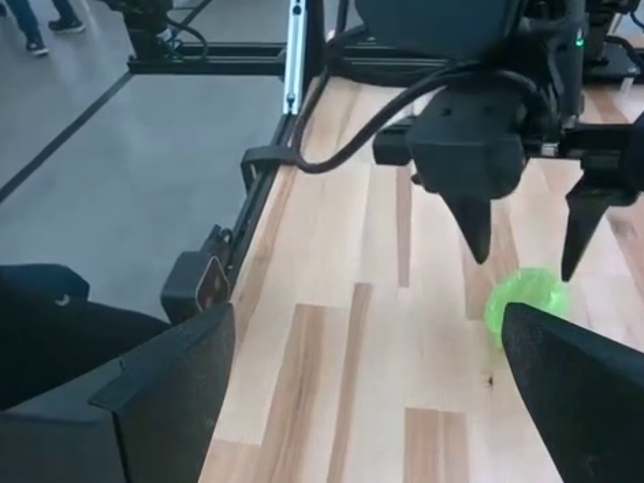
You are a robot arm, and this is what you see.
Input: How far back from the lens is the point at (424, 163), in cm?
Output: 21.6 cm
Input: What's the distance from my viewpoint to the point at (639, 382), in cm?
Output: 6.5 cm
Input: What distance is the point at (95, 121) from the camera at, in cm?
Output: 223.4 cm
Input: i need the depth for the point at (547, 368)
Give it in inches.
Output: 3.4 in
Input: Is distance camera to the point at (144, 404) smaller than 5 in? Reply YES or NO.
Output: YES
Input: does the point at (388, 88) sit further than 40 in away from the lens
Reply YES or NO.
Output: NO
